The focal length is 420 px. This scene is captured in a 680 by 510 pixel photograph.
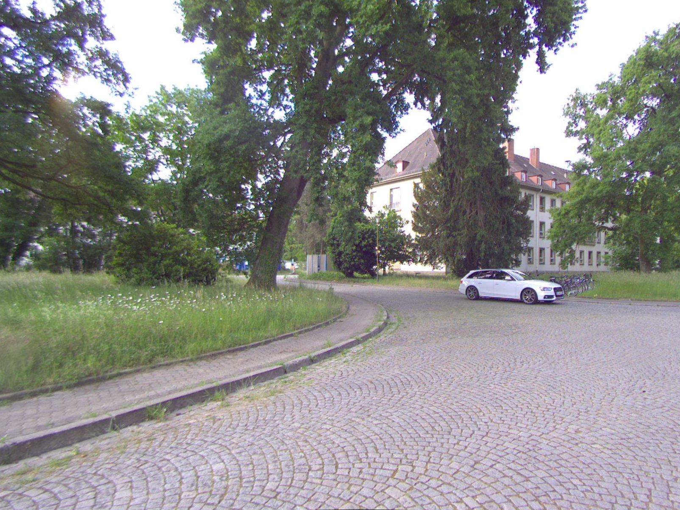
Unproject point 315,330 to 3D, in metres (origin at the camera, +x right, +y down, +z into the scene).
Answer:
(-0.55, 1.68, 9.78)

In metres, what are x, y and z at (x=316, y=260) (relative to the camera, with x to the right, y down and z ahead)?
(-2.83, 0.69, 51.78)

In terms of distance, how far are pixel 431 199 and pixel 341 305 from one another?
22.7 meters

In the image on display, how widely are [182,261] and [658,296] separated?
979 inches

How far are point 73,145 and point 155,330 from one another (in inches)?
590

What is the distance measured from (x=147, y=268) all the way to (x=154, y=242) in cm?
136

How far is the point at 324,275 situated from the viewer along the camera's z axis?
41162mm

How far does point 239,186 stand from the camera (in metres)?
20.0

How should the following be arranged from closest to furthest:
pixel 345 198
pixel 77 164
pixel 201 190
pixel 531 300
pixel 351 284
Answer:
pixel 345 198 → pixel 201 190 → pixel 531 300 → pixel 77 164 → pixel 351 284

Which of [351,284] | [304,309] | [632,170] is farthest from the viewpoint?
[632,170]

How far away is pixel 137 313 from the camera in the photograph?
7655mm

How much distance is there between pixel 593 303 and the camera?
1598 cm

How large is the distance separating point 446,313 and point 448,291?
1066cm

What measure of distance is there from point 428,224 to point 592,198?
704 inches

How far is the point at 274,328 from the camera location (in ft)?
29.2

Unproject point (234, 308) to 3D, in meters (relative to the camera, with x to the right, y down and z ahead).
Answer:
(-2.45, 1.20, 9.94)

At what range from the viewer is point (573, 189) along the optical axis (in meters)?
39.1

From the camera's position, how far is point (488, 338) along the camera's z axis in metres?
8.54

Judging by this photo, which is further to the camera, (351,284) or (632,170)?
(632,170)

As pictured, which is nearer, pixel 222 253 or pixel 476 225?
pixel 222 253

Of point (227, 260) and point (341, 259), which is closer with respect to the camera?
point (227, 260)

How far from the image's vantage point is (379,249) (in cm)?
4133

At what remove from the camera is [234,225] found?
848 inches
